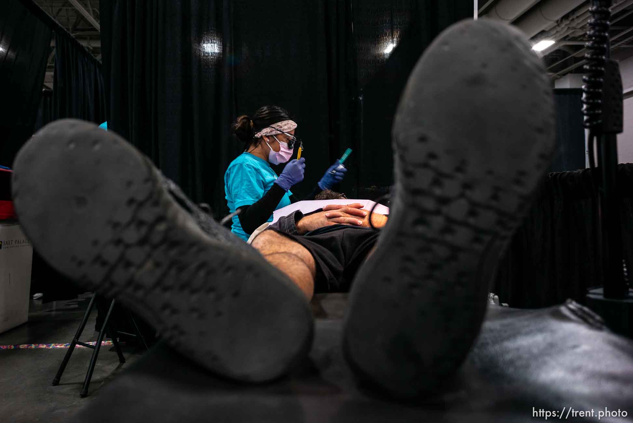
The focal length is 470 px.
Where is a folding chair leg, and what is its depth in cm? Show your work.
Pixel: (95, 352)
Opposite edges: (82, 396), (113, 301)
Apparent span = sqrt((113 - 82)^2 + (396 - 301)^2) = 100 px
Actual span ≈ 40.9 cm
Depth = focal length * actual span / apparent span = 470 * 40.9 / 100 = 192.2 cm
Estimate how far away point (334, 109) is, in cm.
267.0
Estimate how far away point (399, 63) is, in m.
2.670
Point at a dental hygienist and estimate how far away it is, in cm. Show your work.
Pixel: (258, 171)
Opposite edges: (247, 240), (283, 109)
Apparent span = sqrt((283 - 247)^2 + (240 - 109)^2) = 136 px
Actual span ≈ 64.8 cm
Depth = focal length * actual span / apparent span = 470 * 64.8 / 136 = 223.9 cm
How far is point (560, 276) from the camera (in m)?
1.837
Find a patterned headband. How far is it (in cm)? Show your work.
Pixel: (277, 129)
Opposite edges: (255, 135), (295, 123)
Apparent span = sqrt((295 - 255)^2 + (135 - 123)^2) = 42 px
Actual span ≈ 20.7 cm
Depth = focal length * actual span / apparent span = 470 * 20.7 / 42 = 231.6 cm
